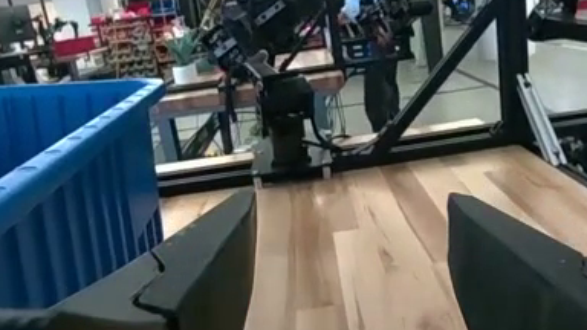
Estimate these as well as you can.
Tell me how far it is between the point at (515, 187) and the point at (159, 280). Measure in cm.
63.5 centimeters

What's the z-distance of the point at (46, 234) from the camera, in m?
0.305 meters

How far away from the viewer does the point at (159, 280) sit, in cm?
6.8 centimeters

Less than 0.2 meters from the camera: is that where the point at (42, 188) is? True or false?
false

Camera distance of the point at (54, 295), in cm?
31.7 centimeters

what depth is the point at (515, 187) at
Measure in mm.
625 millimeters

